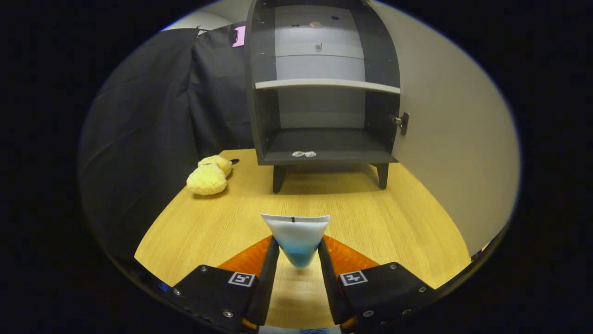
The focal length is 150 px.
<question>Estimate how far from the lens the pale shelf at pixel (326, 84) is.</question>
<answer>I'd say 25.8 centimeters.</answer>
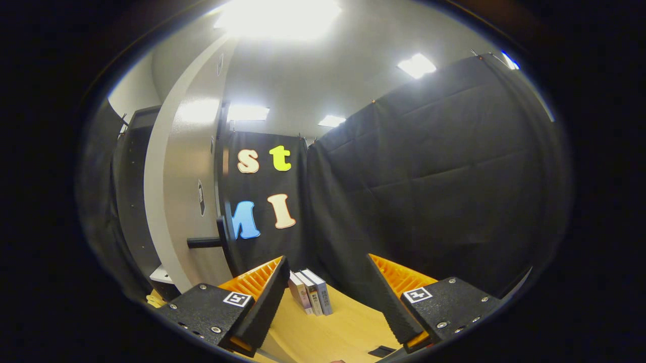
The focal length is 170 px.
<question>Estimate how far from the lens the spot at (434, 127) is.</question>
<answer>I'd say 58.9 centimeters.</answer>
